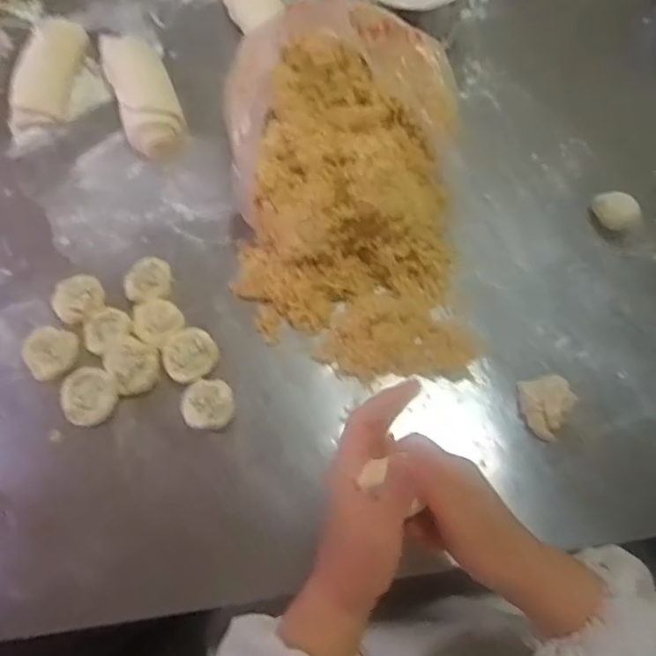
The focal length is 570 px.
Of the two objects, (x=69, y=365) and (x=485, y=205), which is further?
(x=485, y=205)

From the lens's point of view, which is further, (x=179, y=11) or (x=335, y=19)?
(x=179, y=11)

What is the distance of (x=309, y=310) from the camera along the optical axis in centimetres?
58.6

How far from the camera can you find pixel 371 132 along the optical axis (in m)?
0.56

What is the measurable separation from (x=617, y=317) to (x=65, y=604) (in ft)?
1.92

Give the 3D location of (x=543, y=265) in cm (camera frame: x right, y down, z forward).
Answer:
(23.3, -6.7, 61.6)

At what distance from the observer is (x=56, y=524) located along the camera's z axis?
52.2 centimetres

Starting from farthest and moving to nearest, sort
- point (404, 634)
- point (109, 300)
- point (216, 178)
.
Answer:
point (216, 178) → point (109, 300) → point (404, 634)

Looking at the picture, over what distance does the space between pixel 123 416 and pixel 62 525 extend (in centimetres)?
11.0

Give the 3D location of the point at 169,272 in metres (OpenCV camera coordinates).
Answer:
(-0.169, -0.059, 0.608)

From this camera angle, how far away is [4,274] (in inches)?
24.67

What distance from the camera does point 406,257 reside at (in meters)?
0.59

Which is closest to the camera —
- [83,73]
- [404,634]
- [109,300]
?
[404,634]

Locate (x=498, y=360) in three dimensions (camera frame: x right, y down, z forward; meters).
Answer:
(0.172, 0.032, 0.574)

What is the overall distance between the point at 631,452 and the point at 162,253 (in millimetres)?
516

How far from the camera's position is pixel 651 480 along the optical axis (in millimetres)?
521

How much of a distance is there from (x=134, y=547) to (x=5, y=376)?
223 millimetres

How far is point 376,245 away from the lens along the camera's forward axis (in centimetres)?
58.2

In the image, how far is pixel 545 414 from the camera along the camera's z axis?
0.53 m

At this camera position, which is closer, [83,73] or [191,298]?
[191,298]

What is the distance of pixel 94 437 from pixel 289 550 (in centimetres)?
21.7

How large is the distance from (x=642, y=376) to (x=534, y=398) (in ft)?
0.40

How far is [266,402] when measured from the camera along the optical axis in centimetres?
55.6
